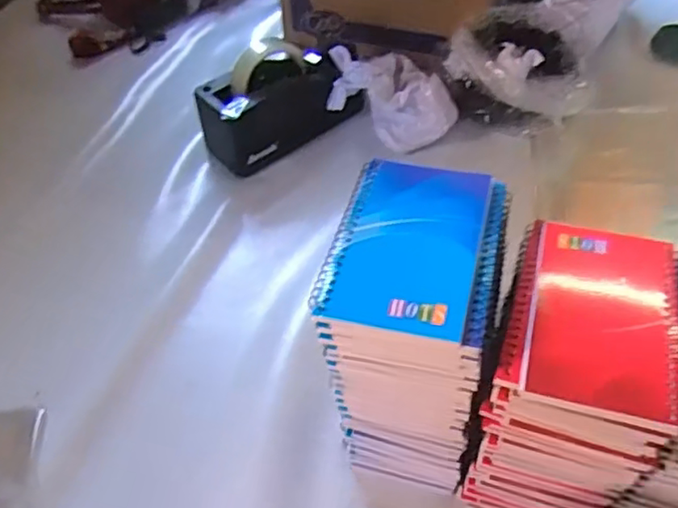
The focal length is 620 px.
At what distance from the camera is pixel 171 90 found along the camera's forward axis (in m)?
0.817

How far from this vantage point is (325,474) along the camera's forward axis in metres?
0.492

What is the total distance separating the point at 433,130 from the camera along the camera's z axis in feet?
2.286

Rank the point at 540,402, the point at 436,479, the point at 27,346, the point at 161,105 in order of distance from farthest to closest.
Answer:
1. the point at 161,105
2. the point at 27,346
3. the point at 436,479
4. the point at 540,402

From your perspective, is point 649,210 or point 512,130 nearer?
point 649,210

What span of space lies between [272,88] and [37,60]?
38.6cm

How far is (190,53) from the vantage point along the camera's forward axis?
0.859 m

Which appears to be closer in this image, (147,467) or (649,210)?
(147,467)

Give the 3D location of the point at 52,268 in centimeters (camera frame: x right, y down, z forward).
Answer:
(-31.5, 1.6, 68.0)

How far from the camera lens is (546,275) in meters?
0.385

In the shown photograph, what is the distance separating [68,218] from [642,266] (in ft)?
1.998

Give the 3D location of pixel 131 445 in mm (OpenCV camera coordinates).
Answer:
(-168, 156, 502)

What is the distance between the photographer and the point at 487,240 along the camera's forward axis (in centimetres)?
37.1

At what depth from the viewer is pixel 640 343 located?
13.76 inches

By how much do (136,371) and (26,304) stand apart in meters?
0.193

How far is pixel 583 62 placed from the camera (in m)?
0.709

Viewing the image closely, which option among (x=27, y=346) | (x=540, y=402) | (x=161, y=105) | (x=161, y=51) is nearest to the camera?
(x=540, y=402)

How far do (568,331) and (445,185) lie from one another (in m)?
0.115

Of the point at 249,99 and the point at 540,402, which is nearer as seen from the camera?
the point at 540,402

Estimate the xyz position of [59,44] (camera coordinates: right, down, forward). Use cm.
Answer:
(-39.9, -29.9, 88.2)

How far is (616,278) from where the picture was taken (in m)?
0.380

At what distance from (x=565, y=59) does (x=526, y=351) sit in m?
0.537

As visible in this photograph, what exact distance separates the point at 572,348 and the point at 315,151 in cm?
45.1
